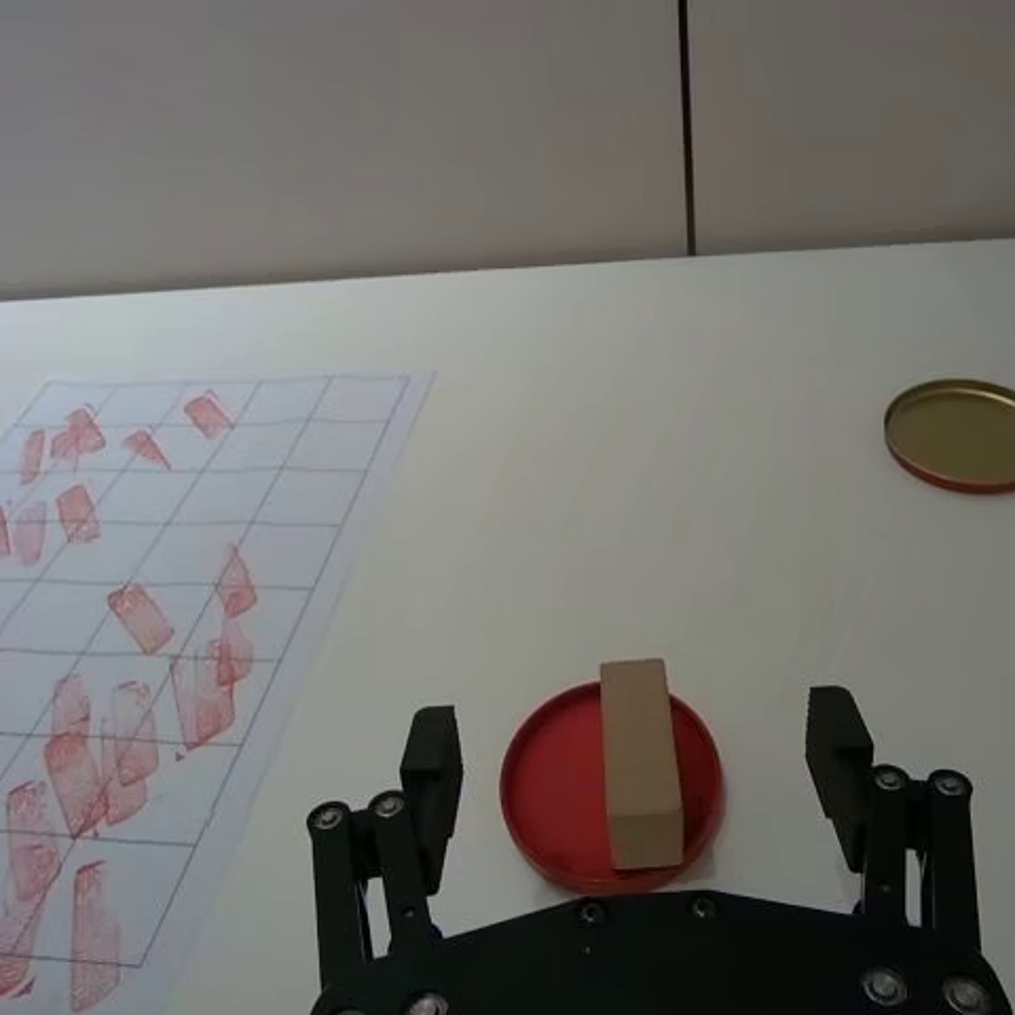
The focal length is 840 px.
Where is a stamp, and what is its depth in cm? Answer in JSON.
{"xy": [643, 762], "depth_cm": 21.0}
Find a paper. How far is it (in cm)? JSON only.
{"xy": [294, 508], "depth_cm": 34.5}
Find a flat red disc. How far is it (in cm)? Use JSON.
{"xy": [544, 787], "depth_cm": 24.3}
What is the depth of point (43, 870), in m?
0.246
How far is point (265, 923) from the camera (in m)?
0.230
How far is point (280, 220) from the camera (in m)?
0.454
